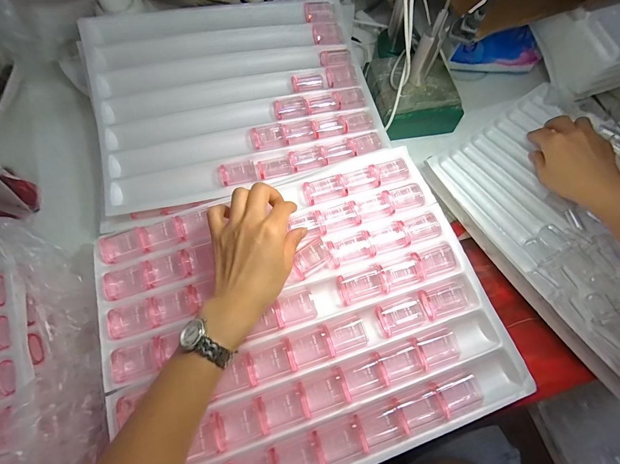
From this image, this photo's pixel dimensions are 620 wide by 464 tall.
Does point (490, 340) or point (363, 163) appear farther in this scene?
point (363, 163)

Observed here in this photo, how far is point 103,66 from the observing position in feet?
1.471

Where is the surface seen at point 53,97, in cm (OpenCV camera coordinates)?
(-41.6, -21.9, 50.3)

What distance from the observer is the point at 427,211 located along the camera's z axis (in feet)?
1.200

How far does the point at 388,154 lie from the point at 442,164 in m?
0.079

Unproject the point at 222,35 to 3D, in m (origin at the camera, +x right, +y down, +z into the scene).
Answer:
(-0.146, -0.327, 0.515)

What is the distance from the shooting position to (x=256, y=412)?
0.290 metres

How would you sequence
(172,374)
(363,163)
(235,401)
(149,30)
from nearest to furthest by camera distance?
1. (172,374)
2. (235,401)
3. (363,163)
4. (149,30)

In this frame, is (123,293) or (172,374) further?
(123,293)

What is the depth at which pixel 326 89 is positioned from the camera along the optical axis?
47.8 cm

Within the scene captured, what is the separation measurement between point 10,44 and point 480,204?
0.738 m

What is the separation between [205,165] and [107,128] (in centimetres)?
14.3

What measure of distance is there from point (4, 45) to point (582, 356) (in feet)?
2.958

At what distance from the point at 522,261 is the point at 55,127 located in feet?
2.279

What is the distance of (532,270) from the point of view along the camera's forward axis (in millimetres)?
365

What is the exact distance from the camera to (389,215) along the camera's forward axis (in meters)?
0.372

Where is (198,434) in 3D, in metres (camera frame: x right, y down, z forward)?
(-0.099, 0.181, 0.276)

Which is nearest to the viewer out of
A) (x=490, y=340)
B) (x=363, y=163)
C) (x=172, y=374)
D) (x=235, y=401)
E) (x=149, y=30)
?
(x=172, y=374)

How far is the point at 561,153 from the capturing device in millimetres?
364

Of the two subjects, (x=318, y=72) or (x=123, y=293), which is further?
(x=318, y=72)

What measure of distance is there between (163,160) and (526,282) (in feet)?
1.728

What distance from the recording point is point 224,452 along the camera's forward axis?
27.7 centimetres

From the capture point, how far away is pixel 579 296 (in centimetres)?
36.0
